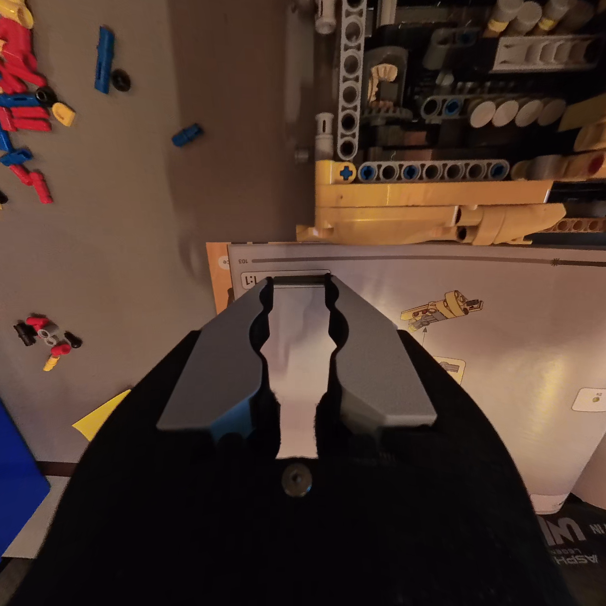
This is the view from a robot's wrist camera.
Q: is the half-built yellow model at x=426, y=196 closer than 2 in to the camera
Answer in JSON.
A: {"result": false}
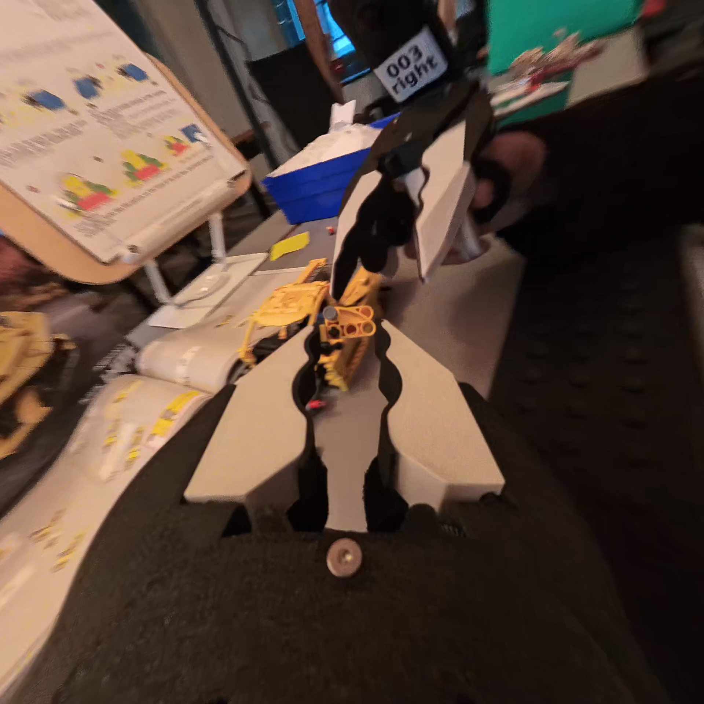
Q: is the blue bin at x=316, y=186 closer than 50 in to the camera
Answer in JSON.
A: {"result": true}
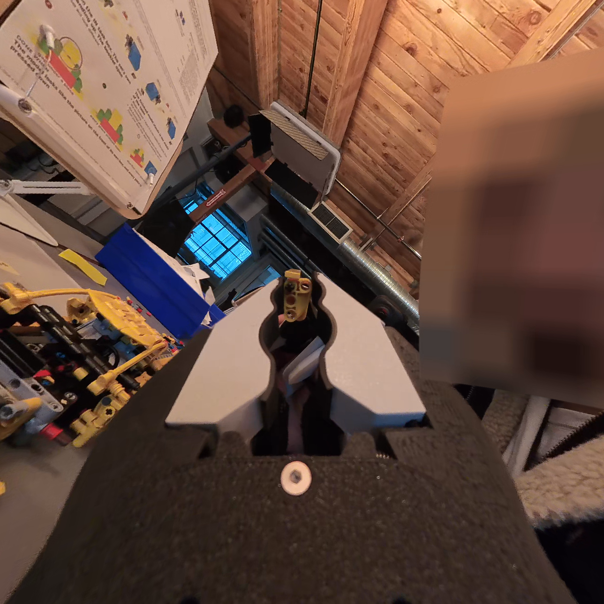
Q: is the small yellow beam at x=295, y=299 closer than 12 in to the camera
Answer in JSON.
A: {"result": true}
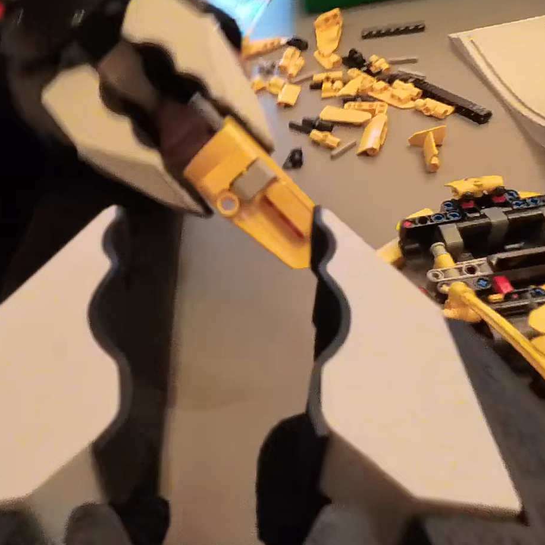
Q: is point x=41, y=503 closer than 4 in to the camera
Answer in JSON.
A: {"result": true}
